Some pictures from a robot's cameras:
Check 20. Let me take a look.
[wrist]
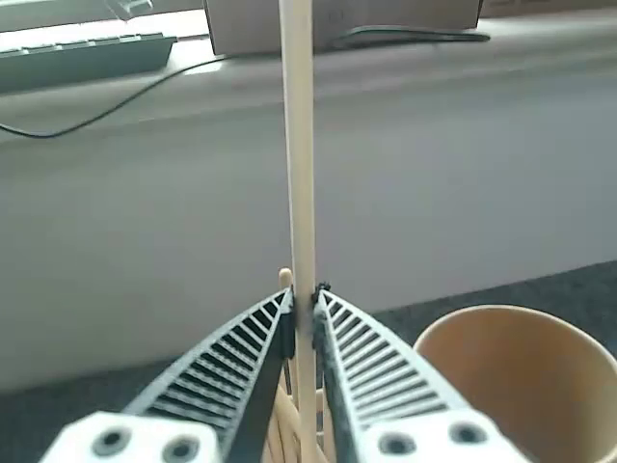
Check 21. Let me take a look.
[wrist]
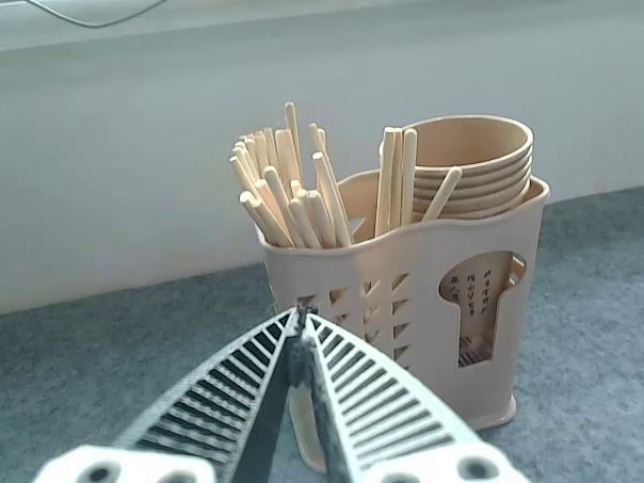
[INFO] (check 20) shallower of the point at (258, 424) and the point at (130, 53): the point at (258, 424)
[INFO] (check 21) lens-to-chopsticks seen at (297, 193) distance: 8.1 inches
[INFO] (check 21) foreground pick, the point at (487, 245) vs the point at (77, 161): the point at (487, 245)
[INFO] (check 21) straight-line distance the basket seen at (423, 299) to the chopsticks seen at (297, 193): 3.5 inches
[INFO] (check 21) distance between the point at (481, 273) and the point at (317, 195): 4.2 inches
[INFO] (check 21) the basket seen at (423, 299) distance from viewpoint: 9.7 inches
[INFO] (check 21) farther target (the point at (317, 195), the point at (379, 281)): the point at (379, 281)
